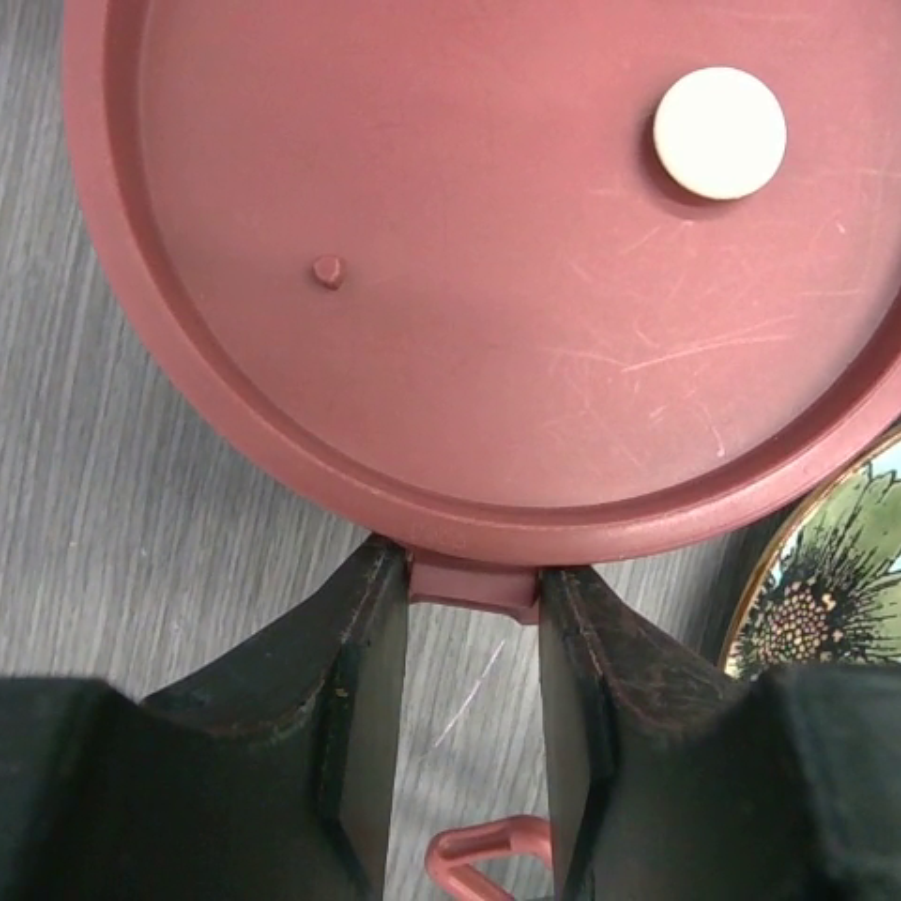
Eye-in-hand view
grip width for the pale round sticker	20 mm.
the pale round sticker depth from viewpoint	122 mm.
